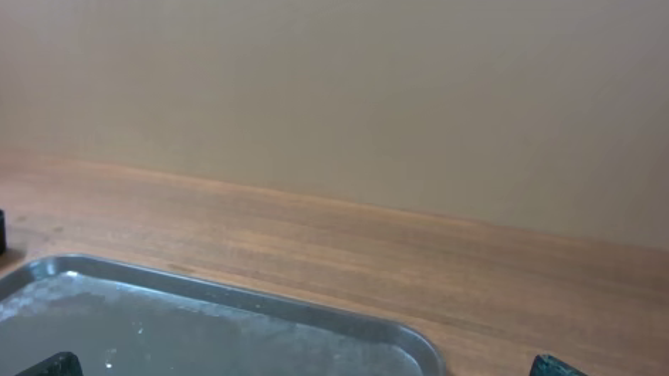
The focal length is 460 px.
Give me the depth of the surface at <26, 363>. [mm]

Depth: 330 mm.

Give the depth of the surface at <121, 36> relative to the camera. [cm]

Roughly 65.9 cm from the viewpoint.

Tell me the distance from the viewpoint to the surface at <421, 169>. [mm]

Depth: 610 mm.

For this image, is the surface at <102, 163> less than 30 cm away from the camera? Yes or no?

No.

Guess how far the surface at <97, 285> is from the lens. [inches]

Its depth is about 16.8 in.

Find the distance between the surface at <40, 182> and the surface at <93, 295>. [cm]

I'd say 34.7 cm.

